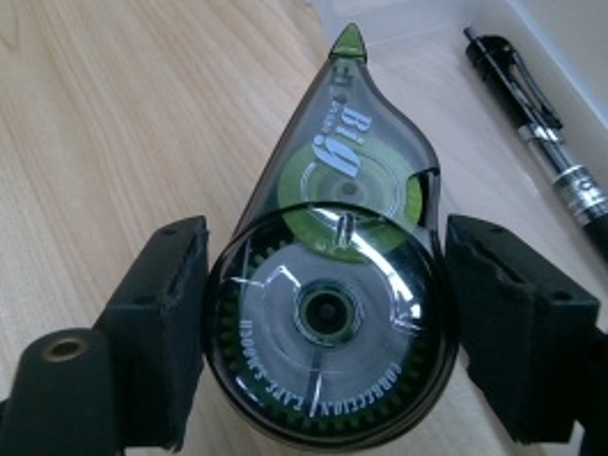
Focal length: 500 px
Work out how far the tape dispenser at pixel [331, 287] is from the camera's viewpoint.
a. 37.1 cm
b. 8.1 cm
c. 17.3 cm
b.
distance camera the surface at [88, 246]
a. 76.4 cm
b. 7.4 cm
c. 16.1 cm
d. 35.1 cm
c.
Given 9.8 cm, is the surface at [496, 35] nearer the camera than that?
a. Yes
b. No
b.
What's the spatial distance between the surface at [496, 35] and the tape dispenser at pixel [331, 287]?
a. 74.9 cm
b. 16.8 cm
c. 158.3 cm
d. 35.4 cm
b.
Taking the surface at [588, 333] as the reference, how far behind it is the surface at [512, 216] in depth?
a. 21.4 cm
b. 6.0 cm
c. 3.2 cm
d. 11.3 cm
d.
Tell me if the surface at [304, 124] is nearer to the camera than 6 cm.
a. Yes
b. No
b.
